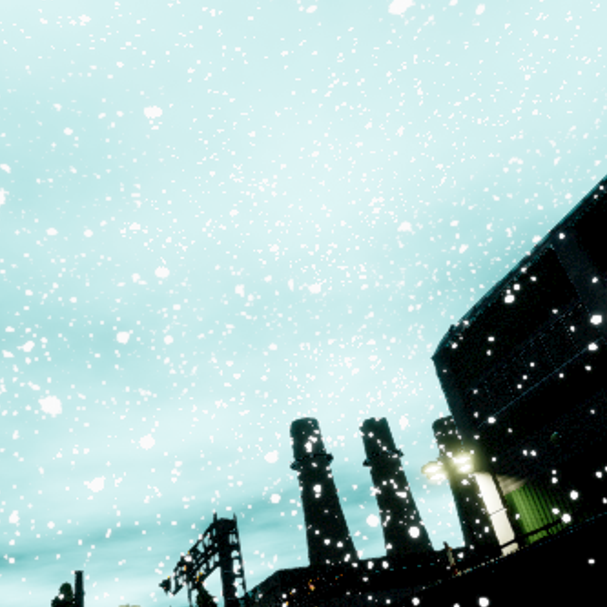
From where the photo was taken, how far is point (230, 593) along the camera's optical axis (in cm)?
2055

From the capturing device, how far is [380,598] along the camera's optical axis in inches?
1715

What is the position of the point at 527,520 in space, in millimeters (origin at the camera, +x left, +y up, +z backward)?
(-8460, -8333, -21739)

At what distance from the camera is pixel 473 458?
24.4 m

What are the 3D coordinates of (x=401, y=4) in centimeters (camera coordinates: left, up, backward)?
(-50, 150, -311)

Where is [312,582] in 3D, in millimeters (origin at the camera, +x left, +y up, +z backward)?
(-517, -16347, -32685)

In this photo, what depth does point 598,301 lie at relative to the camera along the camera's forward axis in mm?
19751

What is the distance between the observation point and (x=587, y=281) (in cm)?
2021

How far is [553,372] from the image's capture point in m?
21.4

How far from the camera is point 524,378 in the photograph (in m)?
22.6

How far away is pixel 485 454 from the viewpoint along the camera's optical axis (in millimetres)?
23851

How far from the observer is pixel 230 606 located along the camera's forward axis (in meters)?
20.3
